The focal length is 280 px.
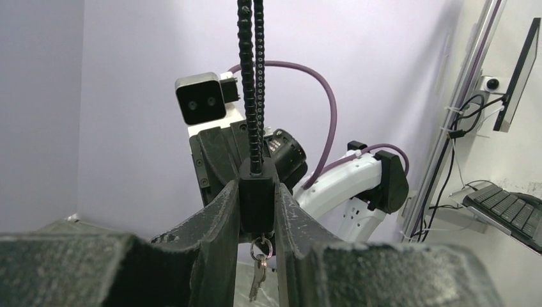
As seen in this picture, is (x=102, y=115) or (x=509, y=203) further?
(x=102, y=115)

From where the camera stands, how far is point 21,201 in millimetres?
696

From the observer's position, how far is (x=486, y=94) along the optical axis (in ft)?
2.060

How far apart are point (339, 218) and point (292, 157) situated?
24.2 cm

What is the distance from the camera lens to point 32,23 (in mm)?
631

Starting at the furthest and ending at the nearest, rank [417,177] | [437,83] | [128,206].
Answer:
[128,206] > [417,177] > [437,83]

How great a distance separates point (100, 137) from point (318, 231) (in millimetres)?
920

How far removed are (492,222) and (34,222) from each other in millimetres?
1105

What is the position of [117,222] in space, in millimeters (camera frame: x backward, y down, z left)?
(-879, 215, 489)

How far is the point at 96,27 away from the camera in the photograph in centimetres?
76.1

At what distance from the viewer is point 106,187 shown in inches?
33.79

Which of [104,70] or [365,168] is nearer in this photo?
[365,168]

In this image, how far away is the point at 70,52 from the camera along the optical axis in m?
0.741

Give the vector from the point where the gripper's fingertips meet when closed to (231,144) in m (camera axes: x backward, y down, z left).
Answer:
(-0.093, -0.027, 0.028)

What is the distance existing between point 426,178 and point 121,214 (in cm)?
91.0

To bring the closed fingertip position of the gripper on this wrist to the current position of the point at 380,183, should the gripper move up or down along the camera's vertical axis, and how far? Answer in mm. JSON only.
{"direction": "down", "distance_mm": 31}

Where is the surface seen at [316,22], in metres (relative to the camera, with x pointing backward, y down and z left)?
(-0.733, -0.353, -0.124)

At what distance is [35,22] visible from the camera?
0.637 meters

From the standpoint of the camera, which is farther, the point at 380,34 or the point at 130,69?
the point at 130,69

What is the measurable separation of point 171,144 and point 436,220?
2.573ft

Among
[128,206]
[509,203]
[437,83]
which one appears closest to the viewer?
[509,203]

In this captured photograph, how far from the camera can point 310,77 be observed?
754 millimetres

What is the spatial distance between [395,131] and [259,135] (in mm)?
737

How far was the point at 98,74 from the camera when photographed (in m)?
0.788

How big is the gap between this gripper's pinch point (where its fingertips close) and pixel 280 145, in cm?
19.3

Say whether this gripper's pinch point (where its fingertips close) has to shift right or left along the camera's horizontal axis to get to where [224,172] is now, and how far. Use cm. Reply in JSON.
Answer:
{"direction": "left", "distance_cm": 3.0}

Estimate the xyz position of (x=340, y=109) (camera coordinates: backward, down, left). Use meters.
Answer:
(-0.772, -0.129, -0.196)
